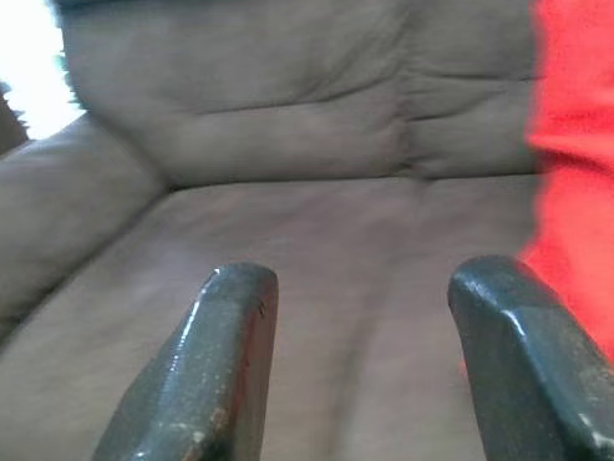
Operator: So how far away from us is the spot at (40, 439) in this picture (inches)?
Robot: The camera is 21.6in from the spot at (40, 439).
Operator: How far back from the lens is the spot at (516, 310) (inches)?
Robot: Close to 2.8in.
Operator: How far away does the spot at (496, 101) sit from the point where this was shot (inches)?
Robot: Estimated at 26.1in.
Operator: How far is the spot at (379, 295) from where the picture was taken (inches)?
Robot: I'd estimate 21.4in.
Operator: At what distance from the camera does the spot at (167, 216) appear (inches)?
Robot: 32.5in or so.
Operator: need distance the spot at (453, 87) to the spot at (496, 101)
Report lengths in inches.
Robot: roughly 2.4in
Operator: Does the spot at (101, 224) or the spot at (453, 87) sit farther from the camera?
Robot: That would be the spot at (101, 224).
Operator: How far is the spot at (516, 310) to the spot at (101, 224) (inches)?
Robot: Best guess: 32.6in.
